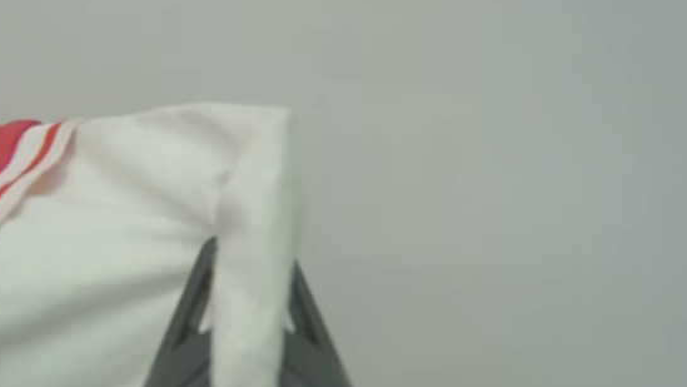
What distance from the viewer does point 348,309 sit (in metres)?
0.428

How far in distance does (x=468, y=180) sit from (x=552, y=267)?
87mm

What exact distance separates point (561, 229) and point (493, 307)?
0.224ft

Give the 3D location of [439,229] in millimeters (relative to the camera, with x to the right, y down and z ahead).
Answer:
(62, 24, 421)

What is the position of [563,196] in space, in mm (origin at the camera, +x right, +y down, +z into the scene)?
(141, 2, 425)

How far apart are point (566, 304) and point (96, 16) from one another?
365 millimetres

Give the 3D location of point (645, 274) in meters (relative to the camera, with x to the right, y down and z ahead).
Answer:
(0.202, 0.056, 0.449)

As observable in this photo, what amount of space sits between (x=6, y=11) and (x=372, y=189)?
0.255 metres

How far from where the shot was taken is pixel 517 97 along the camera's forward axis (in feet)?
1.320

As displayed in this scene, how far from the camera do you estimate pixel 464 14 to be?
1.261 feet

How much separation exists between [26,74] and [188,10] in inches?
4.33

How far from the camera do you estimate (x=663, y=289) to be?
1.490 feet

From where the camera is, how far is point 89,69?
36.3cm

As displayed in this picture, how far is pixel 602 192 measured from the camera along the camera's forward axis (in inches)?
16.84

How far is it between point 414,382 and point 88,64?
315 mm

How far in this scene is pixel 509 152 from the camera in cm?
41.2

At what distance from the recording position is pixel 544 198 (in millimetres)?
424

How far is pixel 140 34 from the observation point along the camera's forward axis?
362 mm
